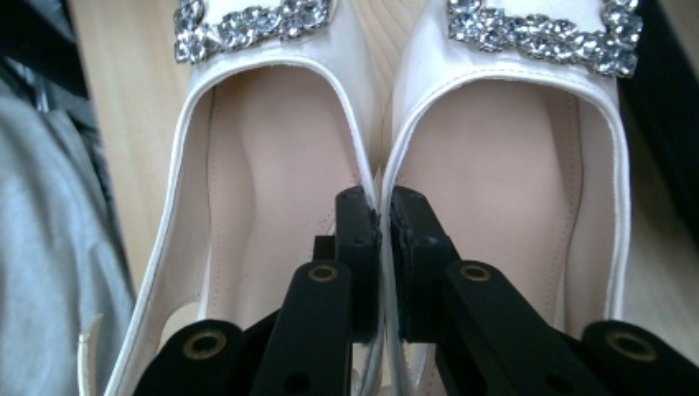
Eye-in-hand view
Q: Which is at a greater distance from the camera, pixel (185, 240) or pixel (292, 220)? Tell me briefly.
A: Comparing pixel (185, 240) with pixel (292, 220), the object at greater depth is pixel (292, 220).
Q: If I drew a straight line from pixel (271, 238) to pixel (140, 160), how long would it be? Tell me briefly.
A: The vector from pixel (271, 238) to pixel (140, 160) has a length of 17.6 centimetres.
Q: Can you tell me which is farther away, pixel (140, 160) or pixel (203, 160)? Tell me briefly.
A: As for pixel (140, 160) and pixel (203, 160), the farther away is pixel (140, 160).
Q: What's nearer the camera in this picture, pixel (462, 203) or pixel (652, 164)? Tell me briefly.
A: In the comparison between pixel (462, 203) and pixel (652, 164), the closer to the camera is pixel (462, 203).
Q: Let me know the depth of pixel (271, 238). Tell me briefly.
A: Pixel (271, 238) is at a depth of 16.9 centimetres.
Q: Find the real distance, not the image one, between pixel (185, 240) and pixel (652, 164). Tell me briefly.
A: Straight-line distance, pixel (185, 240) to pixel (652, 164): 24.8 centimetres.
